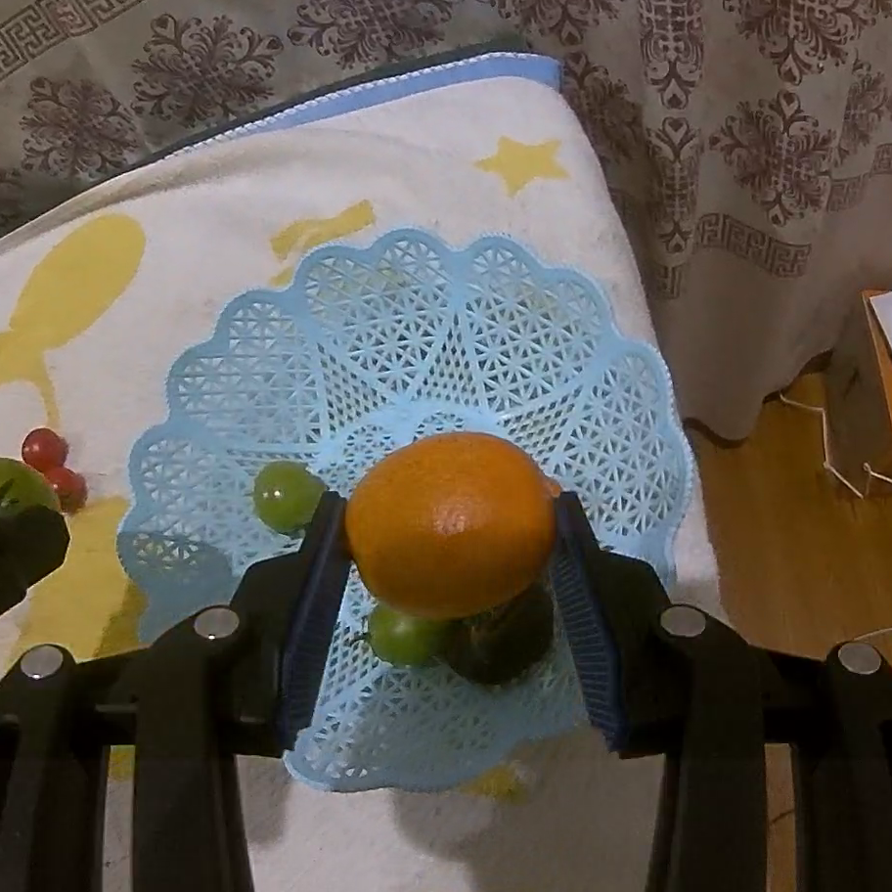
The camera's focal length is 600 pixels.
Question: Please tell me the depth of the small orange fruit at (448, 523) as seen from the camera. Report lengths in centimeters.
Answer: 10.2 centimeters

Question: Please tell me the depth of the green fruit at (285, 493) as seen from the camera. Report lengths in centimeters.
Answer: 23.4 centimeters

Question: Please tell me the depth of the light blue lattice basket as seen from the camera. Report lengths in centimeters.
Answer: 27.3 centimeters

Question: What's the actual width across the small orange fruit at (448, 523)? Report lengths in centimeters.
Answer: 3.8 centimeters

